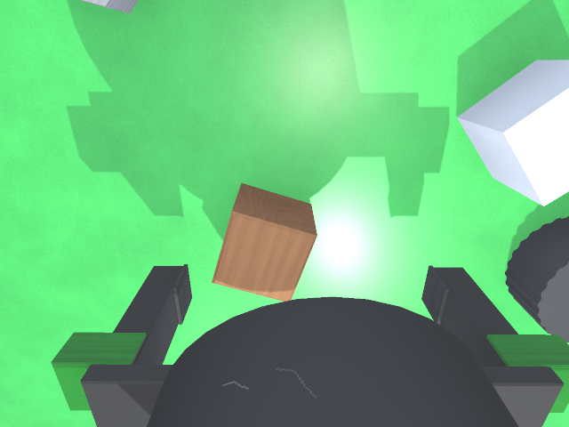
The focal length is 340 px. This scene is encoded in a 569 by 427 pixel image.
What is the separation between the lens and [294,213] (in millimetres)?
149

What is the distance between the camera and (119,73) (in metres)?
0.143

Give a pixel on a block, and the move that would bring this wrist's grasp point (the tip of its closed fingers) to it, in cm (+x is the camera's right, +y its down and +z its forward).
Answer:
[266,244], offset (-1.7, -1.6, -0.6)

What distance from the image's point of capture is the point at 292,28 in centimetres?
13.6

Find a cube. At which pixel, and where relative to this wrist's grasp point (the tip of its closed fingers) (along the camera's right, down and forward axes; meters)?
(525, 131), offset (0.074, -0.057, -0.025)

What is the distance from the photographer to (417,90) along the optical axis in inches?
5.74

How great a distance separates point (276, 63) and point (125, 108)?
0.226 ft

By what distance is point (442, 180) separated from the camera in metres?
0.163

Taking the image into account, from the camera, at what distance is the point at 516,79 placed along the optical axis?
13.9 centimetres

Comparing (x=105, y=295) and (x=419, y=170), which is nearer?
(x=419, y=170)

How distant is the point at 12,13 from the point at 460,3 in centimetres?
17.7

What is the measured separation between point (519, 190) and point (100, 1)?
0.571ft

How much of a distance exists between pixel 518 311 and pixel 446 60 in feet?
0.488

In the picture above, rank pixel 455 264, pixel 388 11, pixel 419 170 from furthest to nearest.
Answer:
pixel 455 264 > pixel 419 170 > pixel 388 11

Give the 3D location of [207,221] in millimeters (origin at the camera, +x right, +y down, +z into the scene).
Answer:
(-39, 4, 172)

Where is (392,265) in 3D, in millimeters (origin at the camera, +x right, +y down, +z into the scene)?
(58, 28, 182)

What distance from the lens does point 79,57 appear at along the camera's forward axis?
140mm

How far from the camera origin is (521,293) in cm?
17.4

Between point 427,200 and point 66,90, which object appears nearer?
point 66,90
